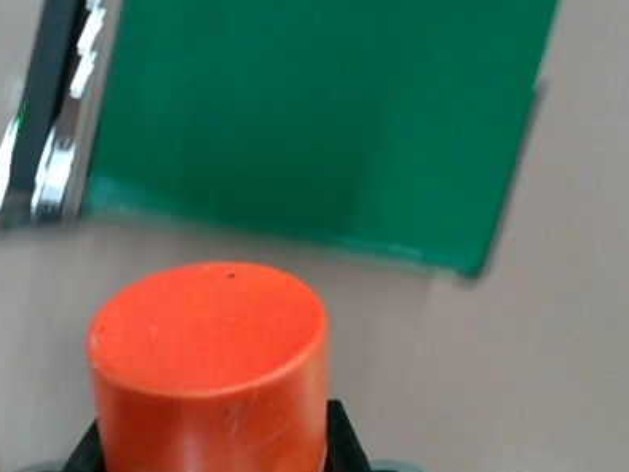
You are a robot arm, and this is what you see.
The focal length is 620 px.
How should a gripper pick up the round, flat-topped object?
Grip its curved sides evenly

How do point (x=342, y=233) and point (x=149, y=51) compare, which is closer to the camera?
point (x=149, y=51)

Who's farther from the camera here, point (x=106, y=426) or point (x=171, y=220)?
point (x=171, y=220)

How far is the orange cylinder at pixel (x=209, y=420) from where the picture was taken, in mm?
110

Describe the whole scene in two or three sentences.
An orange cylinder with a flat top stands out at the bottom of the view, with dark parts behind it. Above it is a broad, flat green surface with shiny metal and black parts along its left edge. Everything is seen against a plain greyish background, and the picture is slightly blurry.

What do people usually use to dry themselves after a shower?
A towel

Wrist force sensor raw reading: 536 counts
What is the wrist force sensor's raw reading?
536 counts

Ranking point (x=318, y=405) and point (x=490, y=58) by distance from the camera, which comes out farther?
point (x=490, y=58)

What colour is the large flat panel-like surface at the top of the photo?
Green

